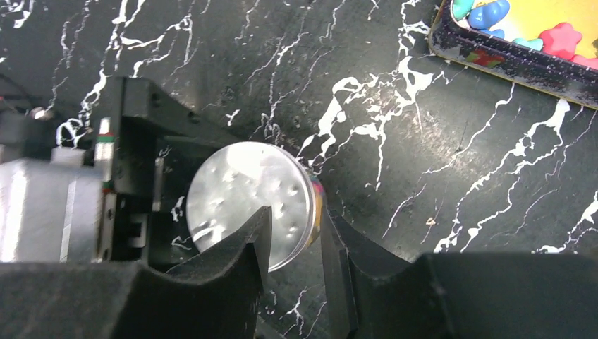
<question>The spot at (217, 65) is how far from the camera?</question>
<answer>25.9 centimetres</answer>
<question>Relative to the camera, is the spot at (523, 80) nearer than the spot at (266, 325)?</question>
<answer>yes</answer>
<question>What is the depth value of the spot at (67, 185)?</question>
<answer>9.9 centimetres</answer>
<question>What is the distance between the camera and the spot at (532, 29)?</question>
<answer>20.4 centimetres</answer>
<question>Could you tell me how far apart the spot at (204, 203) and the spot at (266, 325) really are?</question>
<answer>14.9 centimetres</answer>
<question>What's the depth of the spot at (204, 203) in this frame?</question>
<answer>19.2 centimetres</answer>
